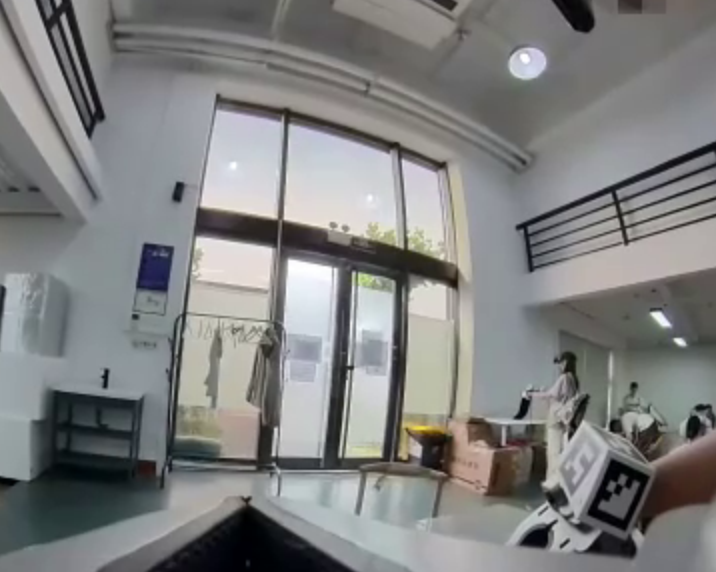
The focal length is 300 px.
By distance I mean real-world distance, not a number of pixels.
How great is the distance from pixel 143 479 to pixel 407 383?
296.1cm

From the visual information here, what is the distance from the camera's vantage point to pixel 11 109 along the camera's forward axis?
0.83 m

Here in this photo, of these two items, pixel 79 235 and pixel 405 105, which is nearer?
pixel 79 235

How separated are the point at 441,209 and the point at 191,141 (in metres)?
3.38

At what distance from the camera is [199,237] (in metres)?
2.71

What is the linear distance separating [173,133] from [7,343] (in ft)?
8.47

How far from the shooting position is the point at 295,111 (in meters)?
3.72

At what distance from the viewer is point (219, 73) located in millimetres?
3152

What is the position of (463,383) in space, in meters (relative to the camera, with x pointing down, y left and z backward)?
(1.147, -1.354, -3.812)

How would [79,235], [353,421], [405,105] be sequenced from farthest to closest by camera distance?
[405,105], [353,421], [79,235]

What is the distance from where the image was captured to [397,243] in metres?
3.97

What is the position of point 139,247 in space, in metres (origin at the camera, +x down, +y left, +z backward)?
(-0.433, 1.858, -2.208)

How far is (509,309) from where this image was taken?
437.7 cm

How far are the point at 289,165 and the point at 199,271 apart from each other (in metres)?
1.68

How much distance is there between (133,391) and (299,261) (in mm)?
2109

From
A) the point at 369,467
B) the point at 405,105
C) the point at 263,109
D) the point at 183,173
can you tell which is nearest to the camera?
the point at 369,467

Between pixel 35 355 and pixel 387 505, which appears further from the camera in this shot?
pixel 387 505

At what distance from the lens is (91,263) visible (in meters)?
1.94

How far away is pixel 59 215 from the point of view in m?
1.87

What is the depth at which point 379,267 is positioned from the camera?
368.1cm

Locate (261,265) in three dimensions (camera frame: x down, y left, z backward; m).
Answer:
(-0.236, 0.959, -2.996)

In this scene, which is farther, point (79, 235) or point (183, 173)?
point (183, 173)

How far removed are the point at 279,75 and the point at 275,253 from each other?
2.28 metres
